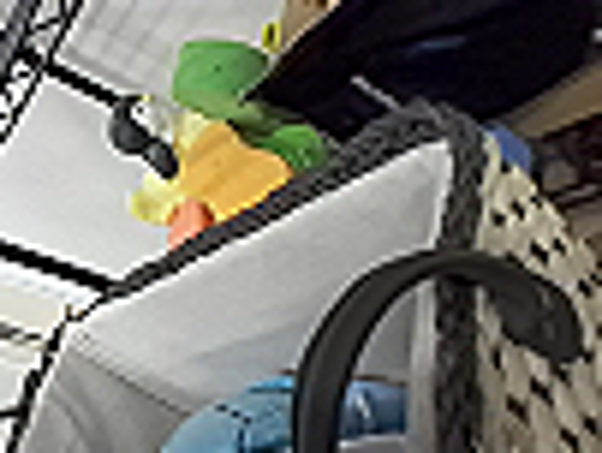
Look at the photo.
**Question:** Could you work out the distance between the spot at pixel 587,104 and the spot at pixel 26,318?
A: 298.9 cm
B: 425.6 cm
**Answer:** A

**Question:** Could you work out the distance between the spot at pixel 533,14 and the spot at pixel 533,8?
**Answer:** 0.5 cm

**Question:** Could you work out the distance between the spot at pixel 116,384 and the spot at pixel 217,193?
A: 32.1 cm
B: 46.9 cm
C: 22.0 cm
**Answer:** A

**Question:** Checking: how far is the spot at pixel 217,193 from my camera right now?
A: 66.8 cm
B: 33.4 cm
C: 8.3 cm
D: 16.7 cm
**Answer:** A

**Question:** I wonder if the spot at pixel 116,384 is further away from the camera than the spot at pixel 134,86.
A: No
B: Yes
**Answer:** A

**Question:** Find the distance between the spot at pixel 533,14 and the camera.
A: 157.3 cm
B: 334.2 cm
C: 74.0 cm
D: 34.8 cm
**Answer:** D

